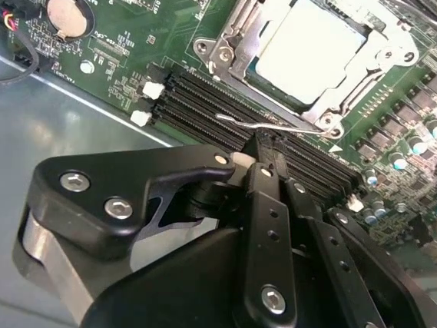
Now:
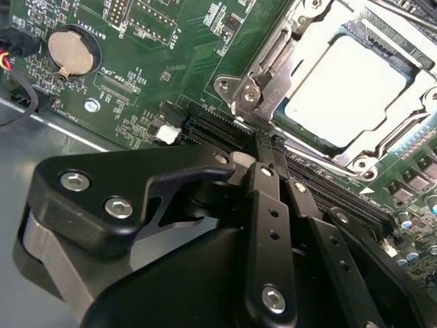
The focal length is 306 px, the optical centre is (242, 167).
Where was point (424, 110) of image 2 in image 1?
[380, 69]
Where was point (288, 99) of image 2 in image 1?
[258, 58]
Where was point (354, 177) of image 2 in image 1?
[323, 135]
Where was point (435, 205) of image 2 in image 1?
[396, 160]
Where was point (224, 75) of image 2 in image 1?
[202, 38]
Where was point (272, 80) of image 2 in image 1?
[242, 40]
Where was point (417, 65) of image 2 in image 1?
[370, 26]
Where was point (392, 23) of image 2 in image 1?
out of view
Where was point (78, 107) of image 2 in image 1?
[75, 69]
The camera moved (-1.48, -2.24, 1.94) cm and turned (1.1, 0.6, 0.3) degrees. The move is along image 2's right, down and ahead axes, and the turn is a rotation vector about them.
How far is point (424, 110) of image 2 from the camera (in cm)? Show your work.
In image 1: (380, 69)
Lens distortion: small
With the camera's turn undone = (380, 69) rotated by (-1.1, -0.6, -0.3) degrees = (375, 75)
Shift in x = 375 − 424 = -49 px
Pixels from centre = 375 − 242 = 133 px
Depth = (focal length × move right − pixels from centre × move ahead) ÷ shift = (306 × (-1.48) − 133 × 1.94) ÷ (-49) = (-452.88 − 258.02) ÷ (-49) = -710.9 ÷ (-49) = 14.5 cm
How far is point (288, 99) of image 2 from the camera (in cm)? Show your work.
In image 1: (258, 58)
Lens distortion: small
With the camera's turn undone = (258, 58) rotated by (-1.1, -0.6, -0.3) degrees = (254, 65)
Shift in x = 254 − 288 = -34 px
Pixels from centre = 254 − 242 = 12 px
Depth = (focal length × move right − pixels from centre × move ahead) ÷ shift = (306 × (-1.48) − 12 × 1.94) ÷ (-34) = (-452.88 − 23.28) ÷ (-34) = -476.16 ÷ (-34) = 14.0 cm
